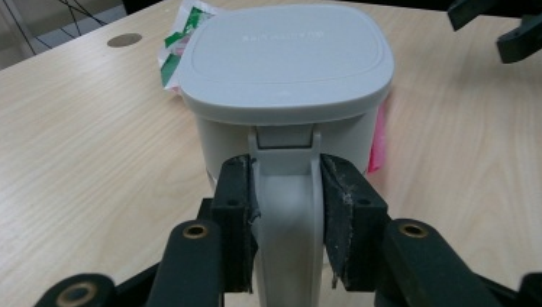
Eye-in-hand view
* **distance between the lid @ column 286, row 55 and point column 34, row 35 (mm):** 1753
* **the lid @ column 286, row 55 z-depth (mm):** 100
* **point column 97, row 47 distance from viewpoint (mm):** 426
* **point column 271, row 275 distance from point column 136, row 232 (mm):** 132
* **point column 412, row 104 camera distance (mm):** 290
